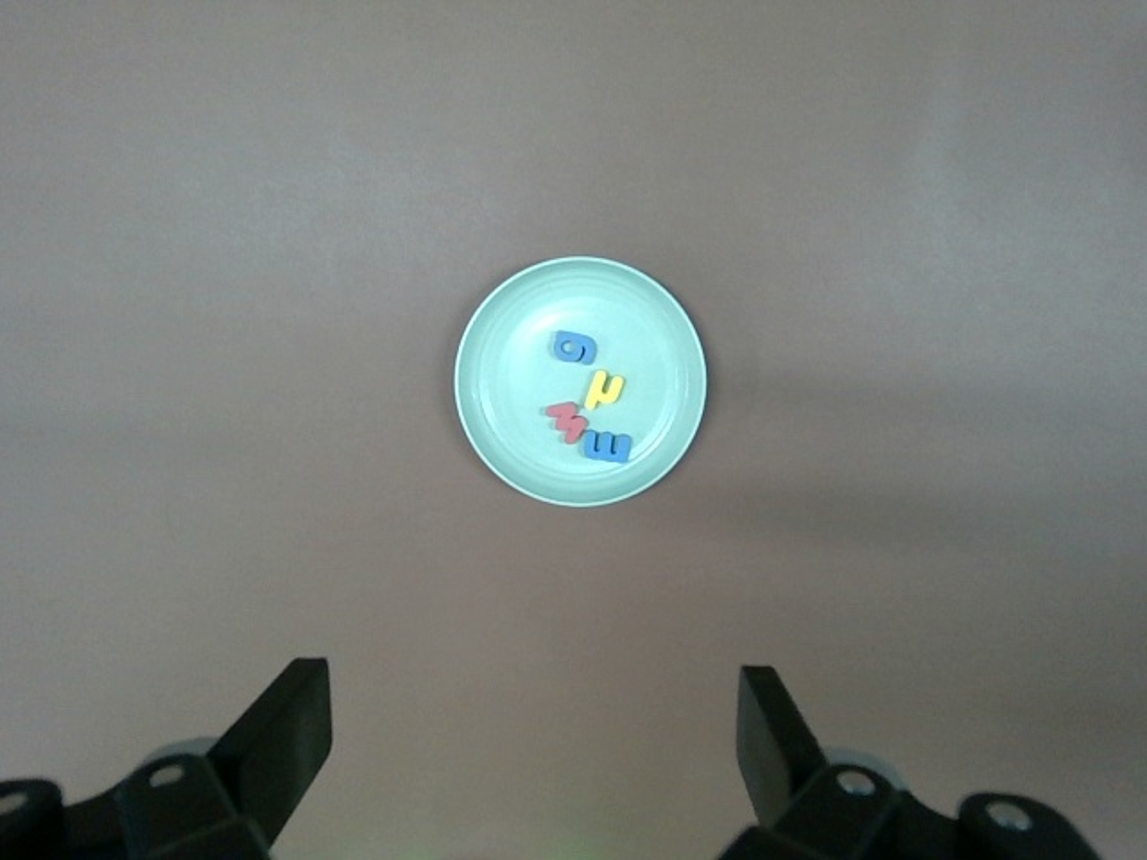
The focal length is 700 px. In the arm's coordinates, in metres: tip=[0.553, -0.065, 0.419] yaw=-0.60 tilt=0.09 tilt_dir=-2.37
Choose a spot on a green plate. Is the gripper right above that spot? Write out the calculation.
Green plate: at (576, 323)
Spot straight below the gripper: (575, 424)
Offset right in the image ≈ 0.003 m
Offset up in the image ≈ 0.082 m
Image right, in the arm's axes = (cos(yaw), sin(yaw)) = (cos(-0.60), sin(-0.60)) = (0.825, -0.565)
Image up, in the arm's axes = (-sin(yaw), cos(yaw)) = (0.565, 0.825)
Move = offset right * image right + offset up * image up = 0.003 * (0.825, -0.565) + 0.082 * (0.565, 0.825) = (0.049, 0.066) m
Goal = tip + move = (0.553, -0.065) + (0.049, 0.066) = (0.602, 0.001) m
Distance to move = sqrt(0.049^2 + 0.066^2) = 0.082 m
Lined up (within 0.02 m)? 0.082 >= 0.02, so no
